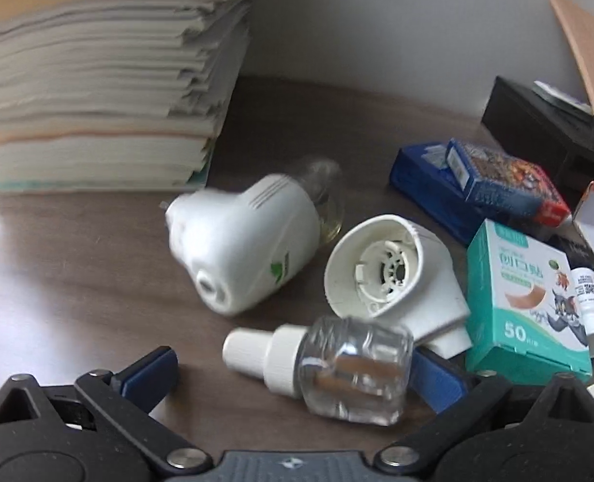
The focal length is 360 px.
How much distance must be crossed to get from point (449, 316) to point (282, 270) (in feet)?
0.24

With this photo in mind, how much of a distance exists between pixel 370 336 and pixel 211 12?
17.6 centimetres

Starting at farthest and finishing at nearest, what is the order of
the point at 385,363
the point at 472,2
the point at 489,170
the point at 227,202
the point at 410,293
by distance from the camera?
the point at 472,2
the point at 489,170
the point at 227,202
the point at 410,293
the point at 385,363

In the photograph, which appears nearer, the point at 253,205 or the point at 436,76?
the point at 253,205

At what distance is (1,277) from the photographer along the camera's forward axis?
16.3 centimetres

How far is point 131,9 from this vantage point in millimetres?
147

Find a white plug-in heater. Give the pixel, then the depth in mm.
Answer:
(393,277), 150 mm

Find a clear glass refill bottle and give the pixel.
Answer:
(345, 374)

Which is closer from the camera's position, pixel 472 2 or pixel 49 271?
pixel 49 271

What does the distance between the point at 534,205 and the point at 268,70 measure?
0.37 metres

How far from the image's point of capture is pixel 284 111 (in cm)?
35.9

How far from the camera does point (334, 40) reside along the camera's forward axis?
1.362 ft

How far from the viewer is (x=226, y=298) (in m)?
0.15

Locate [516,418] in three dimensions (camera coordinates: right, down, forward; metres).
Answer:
(0.062, 0.048, 0.078)

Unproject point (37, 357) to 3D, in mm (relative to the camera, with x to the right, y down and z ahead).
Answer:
(-126, 54, 135)

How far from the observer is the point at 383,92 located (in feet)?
1.50

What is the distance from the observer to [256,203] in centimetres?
15.3

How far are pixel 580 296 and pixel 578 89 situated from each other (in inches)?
17.18

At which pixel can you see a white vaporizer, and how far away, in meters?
[248, 253], 0.145 meters

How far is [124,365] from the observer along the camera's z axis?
14.2 centimetres
